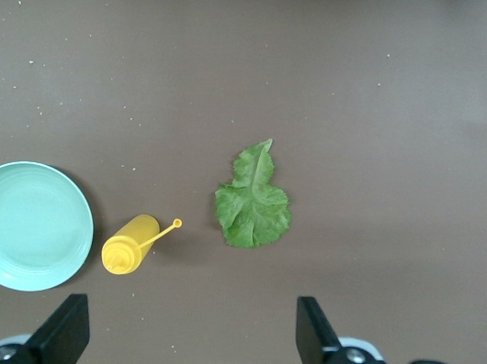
<question>If the gripper were directly over the yellow squeeze bottle at (126, 249) but should be over the leaf, which way should it shift to correct the error, right or left?</question>
<answer>right</answer>
<question>Which of the yellow squeeze bottle at (126, 249) or the leaf could be slid left, as the camera sees it, without getting any closer to the other?</question>
<answer>the yellow squeeze bottle</answer>
